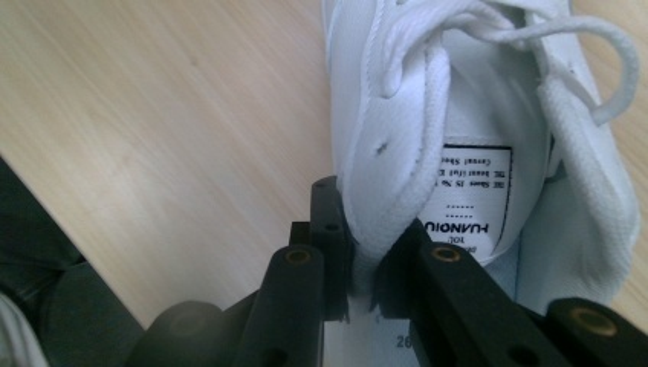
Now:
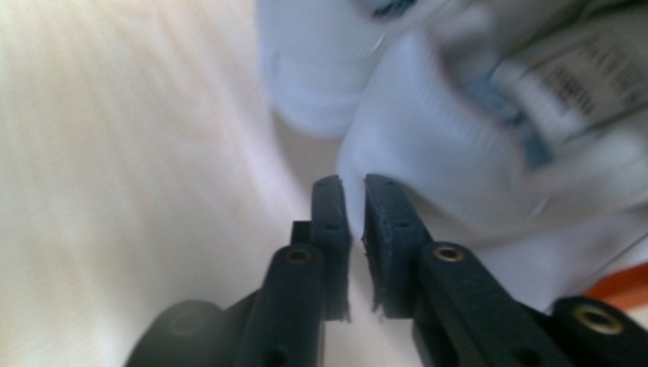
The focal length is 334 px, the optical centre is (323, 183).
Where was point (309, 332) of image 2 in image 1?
on the gripper
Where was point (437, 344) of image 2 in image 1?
on the gripper
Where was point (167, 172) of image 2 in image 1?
out of view
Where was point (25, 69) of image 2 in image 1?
out of view
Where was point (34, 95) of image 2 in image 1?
out of view
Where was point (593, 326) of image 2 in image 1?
on the gripper
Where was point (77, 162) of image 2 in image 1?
out of view
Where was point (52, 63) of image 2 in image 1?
out of view
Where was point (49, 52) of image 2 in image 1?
out of view
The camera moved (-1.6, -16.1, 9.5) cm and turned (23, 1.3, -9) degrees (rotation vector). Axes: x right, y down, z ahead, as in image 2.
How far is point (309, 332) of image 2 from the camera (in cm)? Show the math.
In image 1: it moves with the camera, so can't triangulate
Estimated depth ≈ 5.2 cm
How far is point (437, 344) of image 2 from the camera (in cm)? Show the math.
In image 1: it moves with the camera, so can't triangulate
Estimated depth ≈ 6.4 cm
